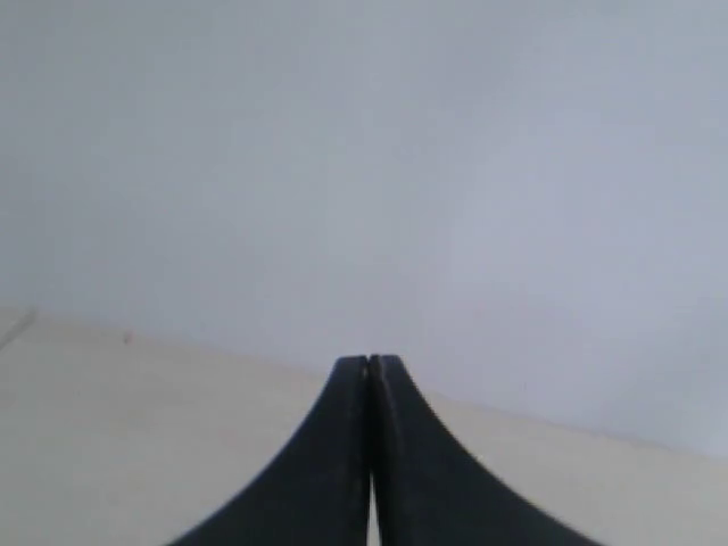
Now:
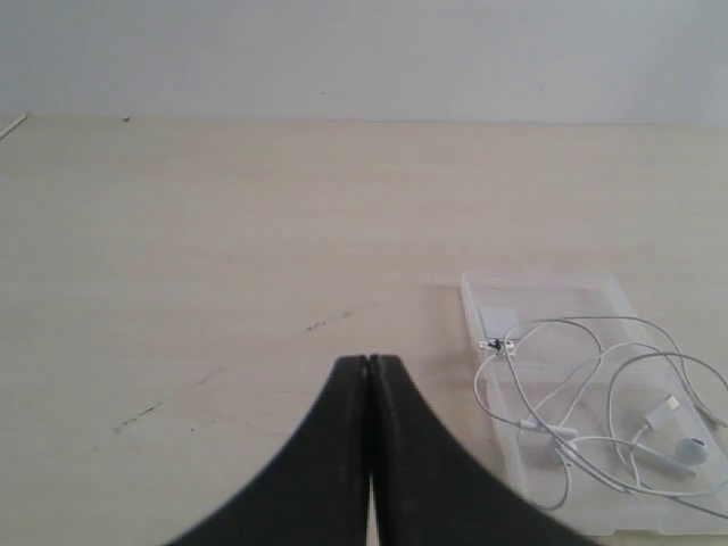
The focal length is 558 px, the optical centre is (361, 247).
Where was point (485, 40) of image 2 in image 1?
[480, 325]
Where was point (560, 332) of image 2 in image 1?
out of view
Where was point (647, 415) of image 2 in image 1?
out of view
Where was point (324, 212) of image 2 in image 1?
hidden
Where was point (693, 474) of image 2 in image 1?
out of view
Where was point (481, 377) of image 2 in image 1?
out of view
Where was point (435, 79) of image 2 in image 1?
[428, 345]
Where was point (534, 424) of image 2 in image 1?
out of view
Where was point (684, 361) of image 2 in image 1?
out of view
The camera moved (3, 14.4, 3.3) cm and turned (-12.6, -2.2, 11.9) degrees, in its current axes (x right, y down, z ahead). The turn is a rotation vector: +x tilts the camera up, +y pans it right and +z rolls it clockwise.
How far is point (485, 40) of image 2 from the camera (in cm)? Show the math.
Same point in image 1: (480, 325)
Lens distortion: small
Corrected for the turn = (480, 325) rotated by (12.6, 2.2, -11.9) degrees = (503, 174)
Parallax in y = 174 - 40 = 134 px
Pixels from centre = 174 - 247 = -73 px
Depth = (focal length * move down - pixels from centre * move ahead) / parallax = (558 * 14.4 - (-73) * 3.3) / 134 = (8035.2 - (-240.9)) / 134 = 8276.1 / 134 = 61.8 cm
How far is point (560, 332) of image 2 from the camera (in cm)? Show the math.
Same point in image 1: out of view, so can't triangulate
Estimated depth ≈ 39.1 cm
